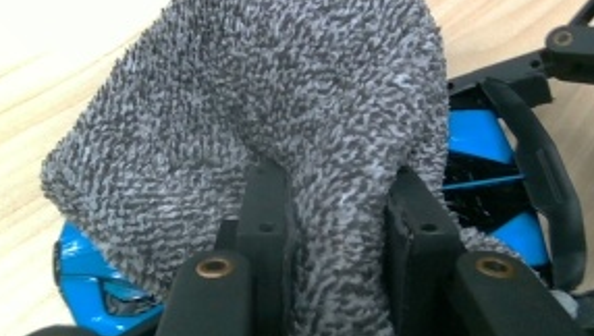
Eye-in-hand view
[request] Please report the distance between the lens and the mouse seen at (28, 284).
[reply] no mouse visible
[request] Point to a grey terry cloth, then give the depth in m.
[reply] (281, 75), 0.095 m
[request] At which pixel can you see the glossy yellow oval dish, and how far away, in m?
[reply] glossy yellow oval dish not found
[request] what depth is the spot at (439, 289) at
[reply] 0.072 m
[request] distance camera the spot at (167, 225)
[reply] 0.093 m
